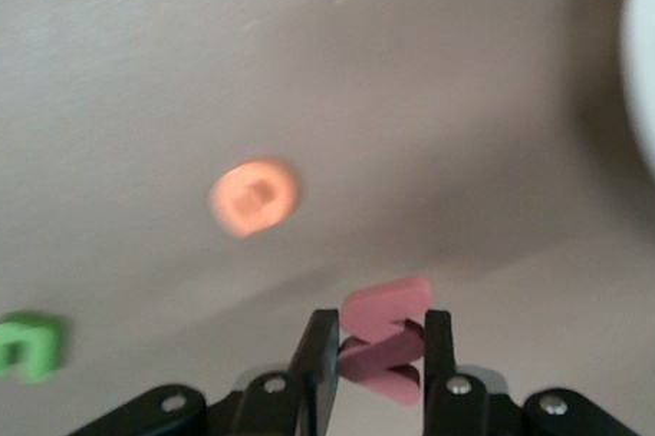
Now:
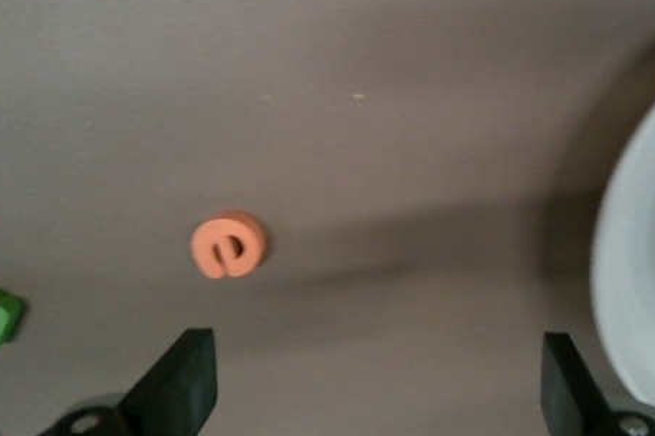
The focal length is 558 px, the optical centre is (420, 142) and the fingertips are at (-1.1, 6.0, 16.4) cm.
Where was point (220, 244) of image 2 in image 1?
[247, 192]
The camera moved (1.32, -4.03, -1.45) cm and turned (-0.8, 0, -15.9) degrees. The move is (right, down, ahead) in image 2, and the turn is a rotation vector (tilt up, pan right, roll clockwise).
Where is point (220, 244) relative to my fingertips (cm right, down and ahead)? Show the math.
In image 1: (247, 192)
Lens distortion: small
With the camera's turn undone = (247, 192) rotated by (0.8, 0, 15.9) degrees = (241, 135)
Shift in y = 135 - 244 = -109 px
Pixels from centre = 135 - 142 = -7 px
Depth = (focal length * move down - pixels from centre * move ahead) / shift = (558 * (-4.03) - (-7) * (-1.45)) / (-109) = (-2248.74 - 10.15) / (-109) = -2258.89 / (-109) = 20.7 cm
Right of the camera = (x - centre x) * depth / focal length = (220 - 420) * 20.7 / 558 = -7.4 cm
Down from the camera = (y - centre y) * depth / focal length = (244 - 142) * 20.7 / 558 = 3.8 cm
Offset = (right, down, depth) - fingertips = (-7.4, 3.8, 20.7) - (-1.1, 6.0, 16.4) = (-6.3, -2.2, 4.3) cm
Between the fingers? no
